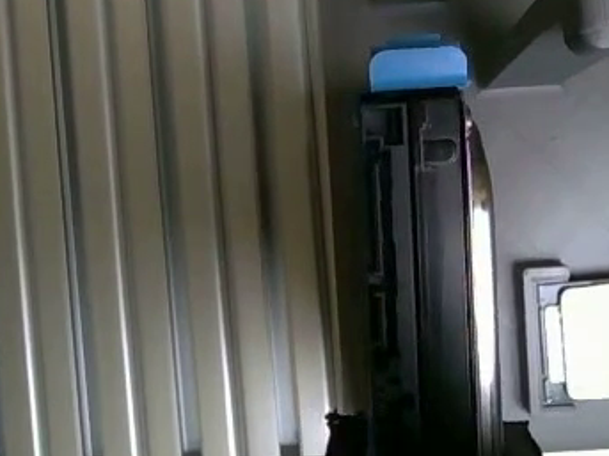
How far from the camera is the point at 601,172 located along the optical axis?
0.847 ft

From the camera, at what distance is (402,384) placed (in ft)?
0.387

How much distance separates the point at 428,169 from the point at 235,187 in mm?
171

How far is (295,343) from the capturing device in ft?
0.936

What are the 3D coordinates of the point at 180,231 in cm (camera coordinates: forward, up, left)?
(28.7, -0.1, 4.9)

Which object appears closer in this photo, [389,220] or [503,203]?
[389,220]

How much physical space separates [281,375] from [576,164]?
0.143 m

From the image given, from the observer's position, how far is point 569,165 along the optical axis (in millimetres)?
259

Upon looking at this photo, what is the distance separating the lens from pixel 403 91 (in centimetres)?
11.6

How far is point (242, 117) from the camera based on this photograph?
0.280 m

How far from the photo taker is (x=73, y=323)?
295mm

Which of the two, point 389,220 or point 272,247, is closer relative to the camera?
point 389,220

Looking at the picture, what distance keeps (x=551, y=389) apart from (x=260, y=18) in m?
0.182

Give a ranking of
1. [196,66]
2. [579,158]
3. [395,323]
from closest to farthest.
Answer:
1. [395,323]
2. [579,158]
3. [196,66]

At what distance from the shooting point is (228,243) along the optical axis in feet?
0.935

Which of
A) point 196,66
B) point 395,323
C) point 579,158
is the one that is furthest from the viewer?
point 196,66

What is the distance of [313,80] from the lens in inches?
10.82

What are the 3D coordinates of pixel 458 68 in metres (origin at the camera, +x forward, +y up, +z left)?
(0.112, 0.026, -0.025)

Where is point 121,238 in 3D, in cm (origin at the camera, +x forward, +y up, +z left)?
(29.0, -0.4, 7.3)

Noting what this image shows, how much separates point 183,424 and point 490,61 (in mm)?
189

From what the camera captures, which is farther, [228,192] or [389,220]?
[228,192]

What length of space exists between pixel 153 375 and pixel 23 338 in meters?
0.055

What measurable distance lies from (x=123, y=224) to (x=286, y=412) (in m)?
0.100
